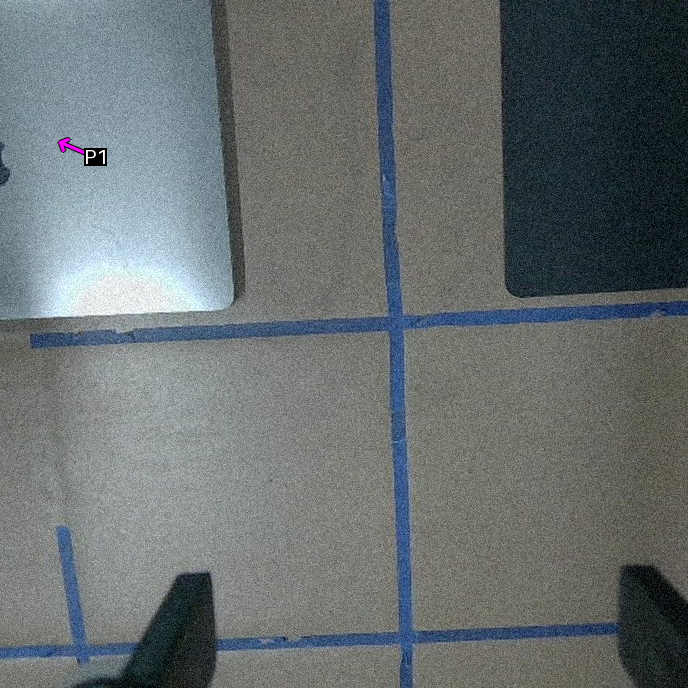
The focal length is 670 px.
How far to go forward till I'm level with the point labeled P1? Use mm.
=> 280 millimeters
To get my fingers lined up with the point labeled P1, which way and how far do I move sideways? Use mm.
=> 204 millimeters to the left
